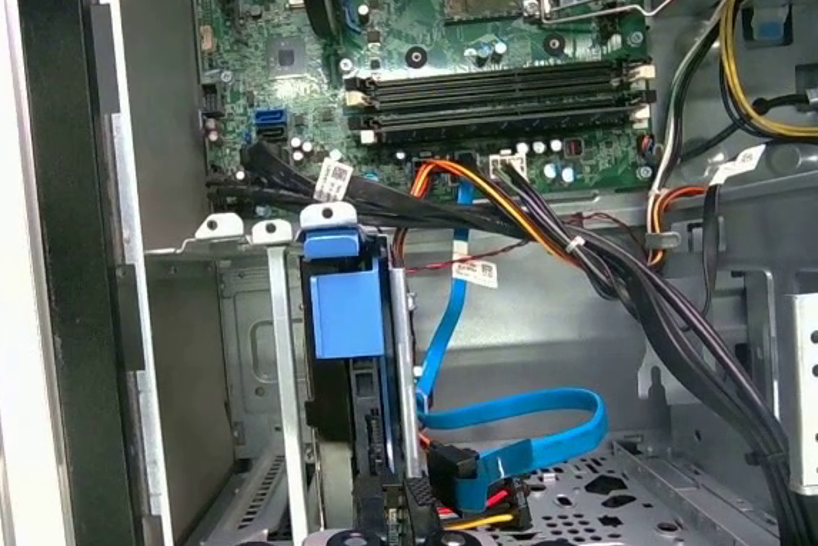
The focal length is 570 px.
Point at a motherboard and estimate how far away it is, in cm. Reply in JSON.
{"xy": [379, 53], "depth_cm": 31.2}
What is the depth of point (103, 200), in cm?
16.4
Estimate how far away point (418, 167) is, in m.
0.29
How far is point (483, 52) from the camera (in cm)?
30.3
